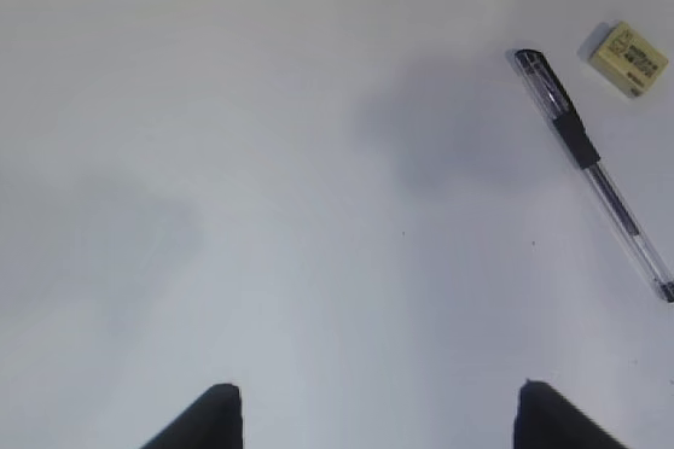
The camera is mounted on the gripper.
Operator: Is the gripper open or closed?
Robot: Open, fingers wide apart
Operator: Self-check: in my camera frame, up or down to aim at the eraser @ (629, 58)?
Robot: Up.
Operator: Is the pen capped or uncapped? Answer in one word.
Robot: Capped
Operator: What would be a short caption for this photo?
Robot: Pen and small yellowish block on a white surface
